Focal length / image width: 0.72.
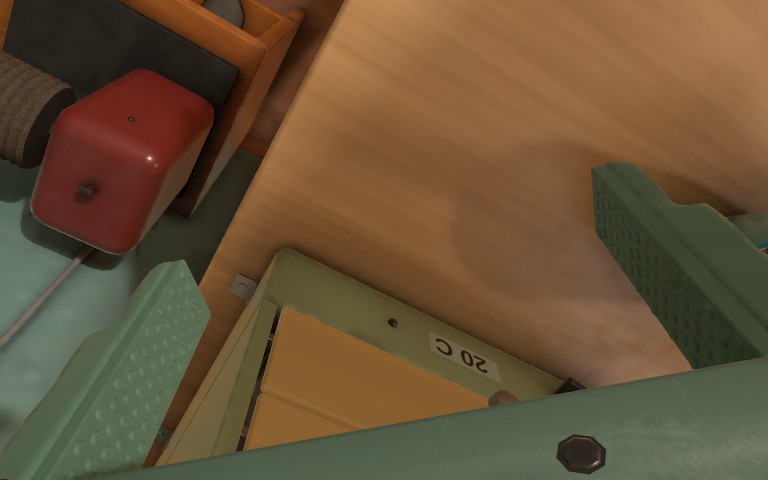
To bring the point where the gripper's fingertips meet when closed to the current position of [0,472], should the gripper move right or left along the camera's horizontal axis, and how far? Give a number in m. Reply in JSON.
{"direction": "left", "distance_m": 0.066}

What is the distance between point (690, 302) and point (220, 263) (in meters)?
0.35

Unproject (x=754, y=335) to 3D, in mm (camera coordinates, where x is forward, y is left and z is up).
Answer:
(81, -54, -14)

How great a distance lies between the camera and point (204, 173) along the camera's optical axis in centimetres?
83.0

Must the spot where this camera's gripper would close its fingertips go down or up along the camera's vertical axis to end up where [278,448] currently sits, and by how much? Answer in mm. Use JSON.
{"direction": "down", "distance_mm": 23}

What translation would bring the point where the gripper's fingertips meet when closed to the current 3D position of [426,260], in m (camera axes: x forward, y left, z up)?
(0.247, -0.030, -0.013)

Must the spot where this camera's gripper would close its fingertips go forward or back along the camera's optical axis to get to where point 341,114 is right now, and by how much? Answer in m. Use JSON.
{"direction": "forward", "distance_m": 0.195}

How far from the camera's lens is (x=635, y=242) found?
0.12m

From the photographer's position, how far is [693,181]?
369 mm

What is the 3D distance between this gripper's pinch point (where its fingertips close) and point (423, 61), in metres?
0.21

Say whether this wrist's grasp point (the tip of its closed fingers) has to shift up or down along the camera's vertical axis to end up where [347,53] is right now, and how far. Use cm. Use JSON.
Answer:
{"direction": "up", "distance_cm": 11.2}

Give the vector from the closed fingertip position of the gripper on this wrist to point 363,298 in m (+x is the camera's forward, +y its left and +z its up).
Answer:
(0.236, 0.015, -0.039)

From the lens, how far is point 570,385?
41.2 centimetres

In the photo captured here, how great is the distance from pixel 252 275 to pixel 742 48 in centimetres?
34.7

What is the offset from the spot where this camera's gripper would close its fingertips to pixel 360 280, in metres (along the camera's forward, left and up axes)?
(0.256, 0.018, -0.028)

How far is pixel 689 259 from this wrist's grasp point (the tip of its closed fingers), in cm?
7.6

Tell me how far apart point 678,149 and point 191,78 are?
2.017 ft

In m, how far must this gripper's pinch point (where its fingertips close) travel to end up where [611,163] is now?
0.06

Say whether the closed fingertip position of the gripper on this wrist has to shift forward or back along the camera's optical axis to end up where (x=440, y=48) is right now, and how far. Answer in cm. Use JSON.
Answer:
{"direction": "forward", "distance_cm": 17.6}

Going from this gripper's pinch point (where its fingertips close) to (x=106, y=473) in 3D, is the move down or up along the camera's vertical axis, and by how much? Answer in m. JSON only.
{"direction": "down", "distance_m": 0.042}
